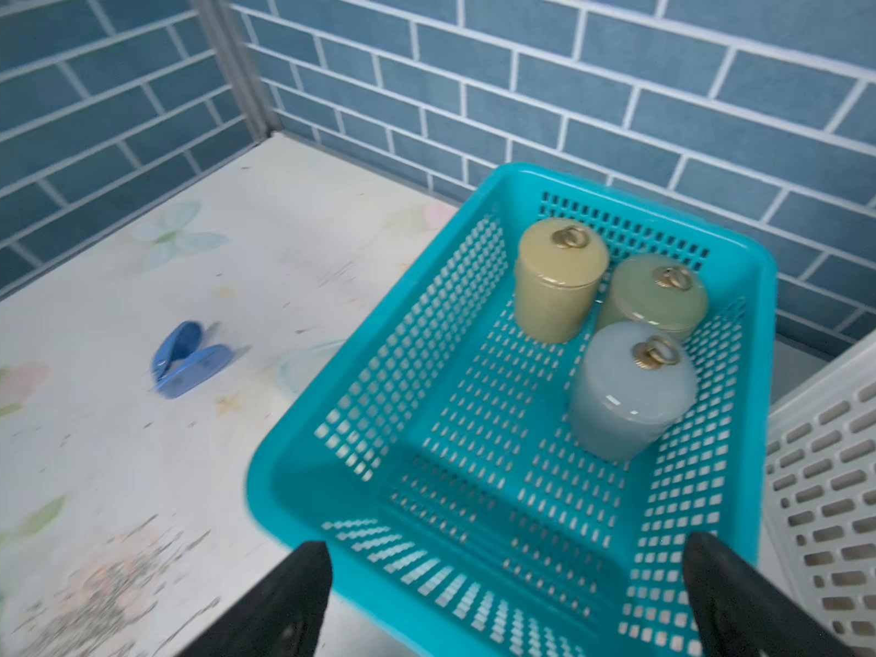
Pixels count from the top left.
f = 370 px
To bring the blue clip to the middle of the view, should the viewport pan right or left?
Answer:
Left
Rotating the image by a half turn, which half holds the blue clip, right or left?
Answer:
Right
